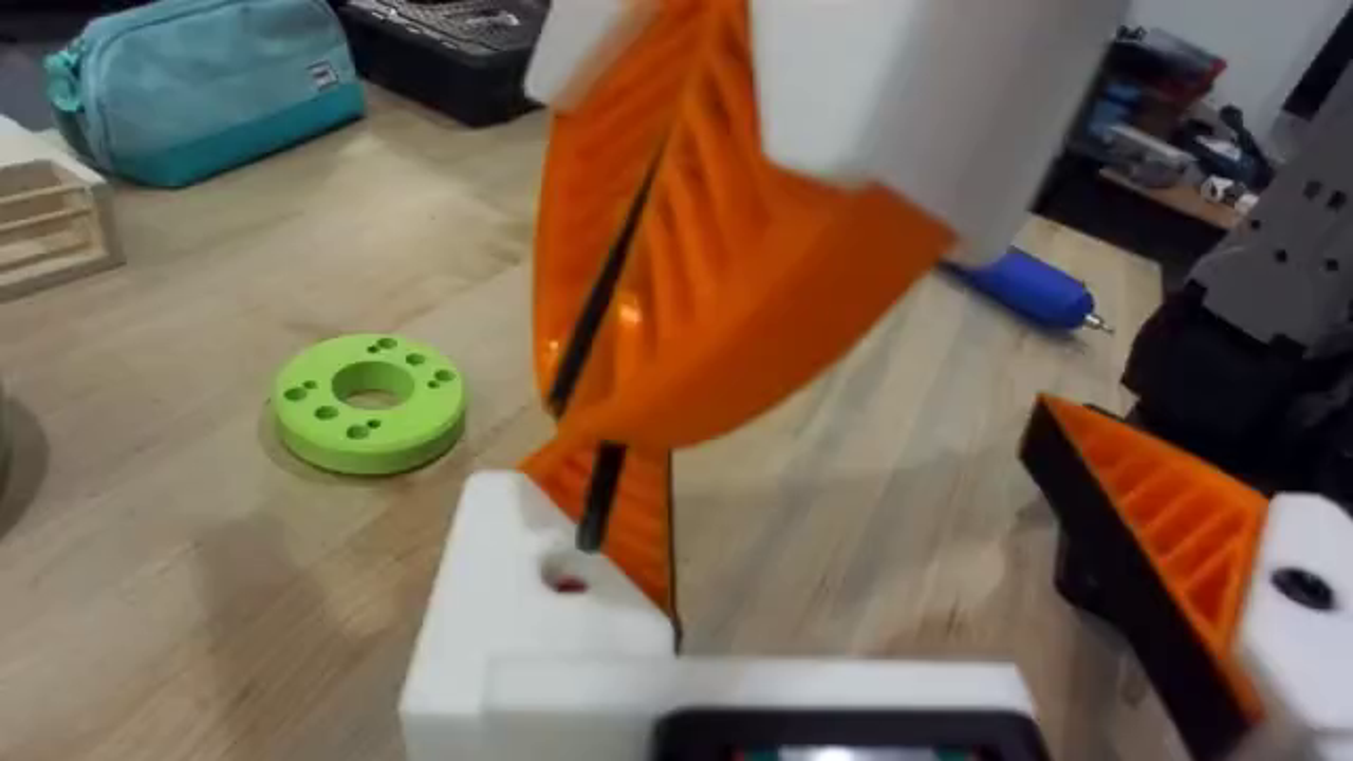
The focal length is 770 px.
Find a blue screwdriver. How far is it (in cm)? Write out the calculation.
Pixel: (1024, 284)
Endpoints: (1017, 316), (1044, 263)
Span in pixels = sqrt((1044 - 1017)**2 + (316 - 263)**2) = 59 px
Physical span ~ 4.7 cm
Distance from the camera = focal length * physical span / span in pixels = 770 * 4.7 / 59 = 61.3 cm
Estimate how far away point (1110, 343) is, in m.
0.657
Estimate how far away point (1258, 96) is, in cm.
181.7
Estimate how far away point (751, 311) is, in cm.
10.8
